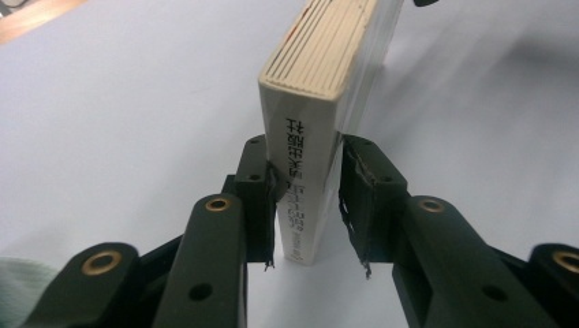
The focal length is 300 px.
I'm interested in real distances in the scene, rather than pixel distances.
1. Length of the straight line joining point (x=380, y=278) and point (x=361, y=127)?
I'd say 10.2 cm.
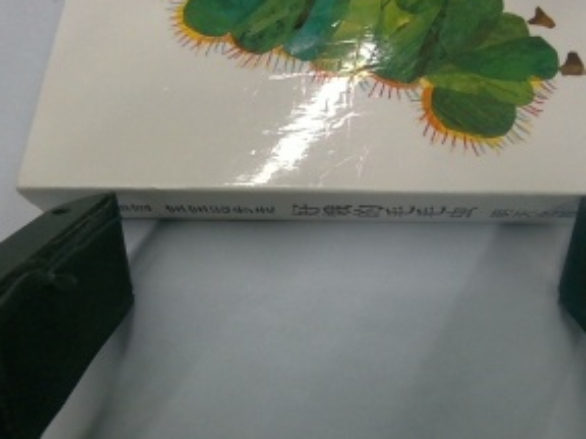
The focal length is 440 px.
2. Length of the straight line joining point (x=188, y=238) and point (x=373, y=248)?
I'd say 4.2 cm.
